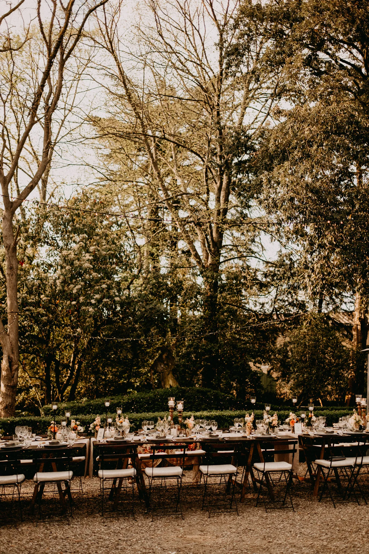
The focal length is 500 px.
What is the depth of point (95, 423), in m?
7.37
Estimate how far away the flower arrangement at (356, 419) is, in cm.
717.6
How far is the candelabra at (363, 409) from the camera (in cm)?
852.3
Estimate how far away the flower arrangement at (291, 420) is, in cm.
766.8
